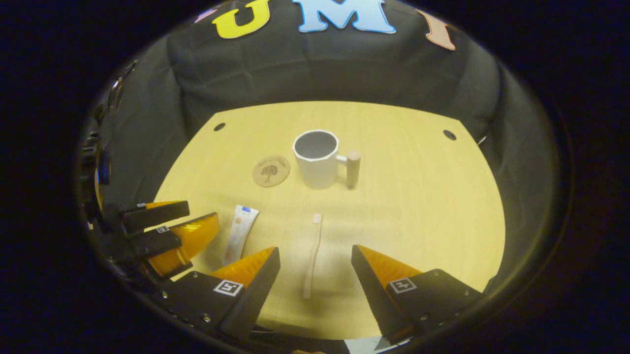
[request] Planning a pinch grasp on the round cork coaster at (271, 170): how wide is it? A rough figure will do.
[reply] 9 cm
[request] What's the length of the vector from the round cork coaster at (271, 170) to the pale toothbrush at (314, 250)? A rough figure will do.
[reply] 21 cm
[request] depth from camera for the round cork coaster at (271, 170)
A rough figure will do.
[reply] 34 cm
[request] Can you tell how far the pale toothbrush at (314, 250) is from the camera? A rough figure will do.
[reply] 24 cm
